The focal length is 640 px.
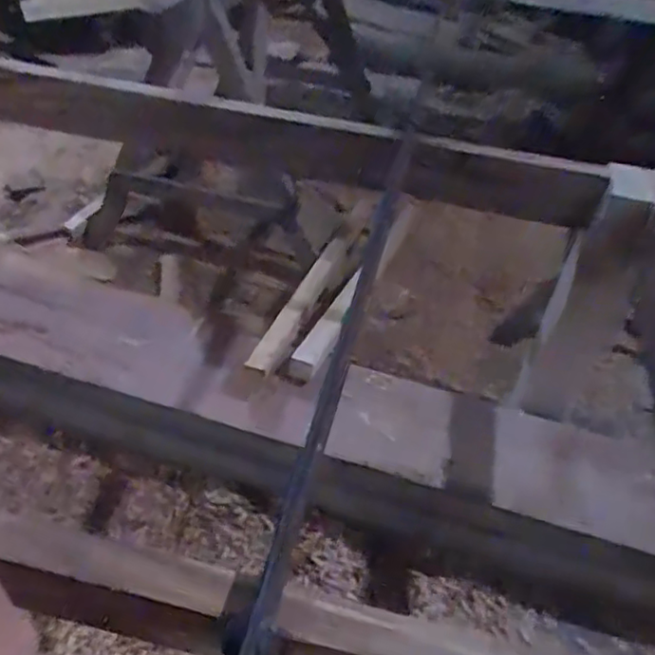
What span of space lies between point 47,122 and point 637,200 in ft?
3.501

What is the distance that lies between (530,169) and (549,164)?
37 millimetres

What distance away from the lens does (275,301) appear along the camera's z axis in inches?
71.40

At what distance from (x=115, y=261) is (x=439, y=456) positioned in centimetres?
127.6

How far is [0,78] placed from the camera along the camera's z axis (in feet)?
3.977

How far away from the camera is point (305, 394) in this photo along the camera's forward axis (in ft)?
4.165

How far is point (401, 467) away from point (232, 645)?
766 mm

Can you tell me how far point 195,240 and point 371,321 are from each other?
0.609 m

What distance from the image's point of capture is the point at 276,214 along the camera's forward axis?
1.781 meters

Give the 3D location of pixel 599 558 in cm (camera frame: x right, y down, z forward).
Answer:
(49.4, 42.0, 116.8)

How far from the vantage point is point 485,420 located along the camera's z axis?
1.276 m

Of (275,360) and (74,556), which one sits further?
(275,360)

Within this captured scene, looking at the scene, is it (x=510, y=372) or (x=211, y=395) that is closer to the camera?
(x=211, y=395)

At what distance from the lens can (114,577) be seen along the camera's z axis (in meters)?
0.491

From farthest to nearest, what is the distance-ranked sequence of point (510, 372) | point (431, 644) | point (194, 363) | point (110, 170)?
1. point (110, 170)
2. point (510, 372)
3. point (194, 363)
4. point (431, 644)

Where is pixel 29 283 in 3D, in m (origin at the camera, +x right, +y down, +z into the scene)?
(-0.677, -0.100, 1.465)

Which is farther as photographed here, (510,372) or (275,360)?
(510,372)

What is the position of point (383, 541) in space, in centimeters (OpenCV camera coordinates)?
(11.2, 43.3, 130.2)

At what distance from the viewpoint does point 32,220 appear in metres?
2.078

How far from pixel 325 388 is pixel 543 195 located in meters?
0.545

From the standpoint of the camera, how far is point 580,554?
118.6 cm

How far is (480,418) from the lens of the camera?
128.1 cm

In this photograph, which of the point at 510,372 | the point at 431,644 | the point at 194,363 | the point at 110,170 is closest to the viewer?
the point at 431,644
